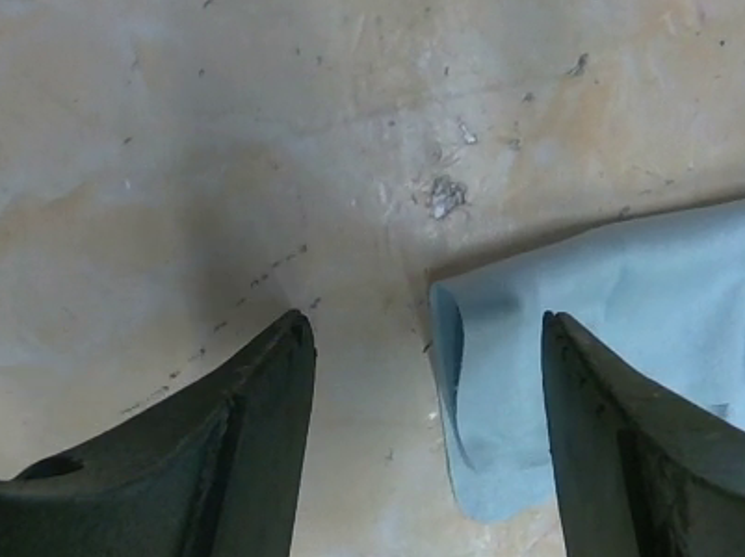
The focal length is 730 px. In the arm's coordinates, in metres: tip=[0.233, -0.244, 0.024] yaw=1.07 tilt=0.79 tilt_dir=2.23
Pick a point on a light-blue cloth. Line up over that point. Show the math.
Light-blue cloth: at (721, 301)
Where the gripper would land: (406, 315)
Error right in the image ~ 0.087 m
Error up in the image ~ -0.005 m
Image right, in the arm's axes = (cos(yaw), sin(yaw)) = (cos(1.07), sin(1.07)) = (0.480, 0.877)
Image up, in the arm's axes = (-sin(yaw), cos(yaw)) = (-0.877, 0.480)
Move = error right * image right + error up * image up = 0.087 * (0.480, 0.877) + (-0.005) * (-0.877, 0.480) = (0.046, 0.074) m
Target = tip + move = (0.233, -0.244) + (0.046, 0.074) = (0.279, -0.170) m
Distance to move = sqrt(0.046**2 + 0.074**2) = 0.087 m
Lined up to begin with (within 0.02 m)? 0.087 >= 0.02, so no
